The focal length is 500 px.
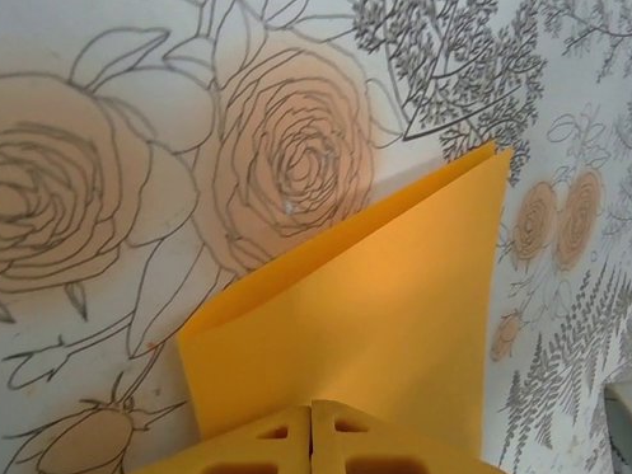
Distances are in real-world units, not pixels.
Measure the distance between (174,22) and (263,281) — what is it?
0.042 meters

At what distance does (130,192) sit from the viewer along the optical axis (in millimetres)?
66

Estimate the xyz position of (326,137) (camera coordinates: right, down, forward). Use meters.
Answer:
(0.002, -0.018, 0.089)

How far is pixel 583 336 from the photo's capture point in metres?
0.239

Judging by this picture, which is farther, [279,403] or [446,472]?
[279,403]

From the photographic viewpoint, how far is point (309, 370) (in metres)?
0.097

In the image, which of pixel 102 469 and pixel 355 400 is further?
pixel 355 400

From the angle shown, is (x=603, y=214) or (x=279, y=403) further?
(x=603, y=214)

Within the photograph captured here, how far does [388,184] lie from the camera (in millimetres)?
105

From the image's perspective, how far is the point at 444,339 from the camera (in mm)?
135

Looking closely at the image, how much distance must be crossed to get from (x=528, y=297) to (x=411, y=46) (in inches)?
4.44

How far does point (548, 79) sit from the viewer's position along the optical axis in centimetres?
14.4

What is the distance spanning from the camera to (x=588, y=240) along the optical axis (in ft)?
0.680

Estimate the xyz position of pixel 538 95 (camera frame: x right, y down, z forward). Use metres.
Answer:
(0.063, -0.040, 0.142)

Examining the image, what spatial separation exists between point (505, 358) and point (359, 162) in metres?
0.114

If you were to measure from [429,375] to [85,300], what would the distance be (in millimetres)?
96

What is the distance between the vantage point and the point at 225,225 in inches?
3.09

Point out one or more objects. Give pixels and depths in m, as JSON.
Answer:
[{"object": "sheet", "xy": [370, 305], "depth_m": 0.106}]
